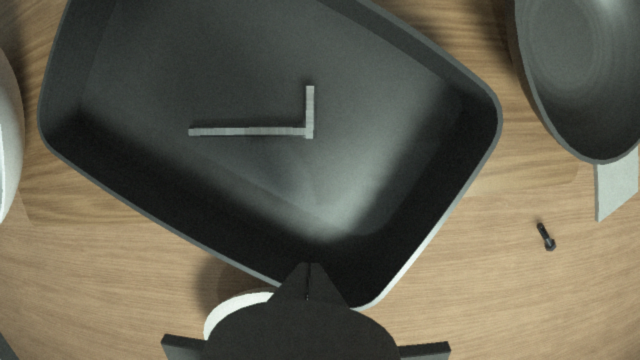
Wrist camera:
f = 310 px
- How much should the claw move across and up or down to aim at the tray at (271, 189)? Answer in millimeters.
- Lining the jaws up with the tray at (271, 189) requires a translation of 24 mm to the left and 30 mm up.
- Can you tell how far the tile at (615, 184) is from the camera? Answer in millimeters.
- The camera sees the tile at (615, 184) at a depth of 177 mm.
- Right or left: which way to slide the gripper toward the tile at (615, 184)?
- With the gripper as reference, the tile at (615, 184) sits to the right.
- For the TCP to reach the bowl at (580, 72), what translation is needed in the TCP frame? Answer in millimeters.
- Relative to the gripper's fingertips, the bowl at (580, 72) is positioned 184 mm to the right, 115 mm up and 36 mm forward.
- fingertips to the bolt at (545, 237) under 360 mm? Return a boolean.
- true
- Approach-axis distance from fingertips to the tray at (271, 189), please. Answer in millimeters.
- The remaining forward travel before the fingers are even with the tray at (271, 189) is 36 mm.
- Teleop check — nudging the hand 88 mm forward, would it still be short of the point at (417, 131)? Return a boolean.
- false
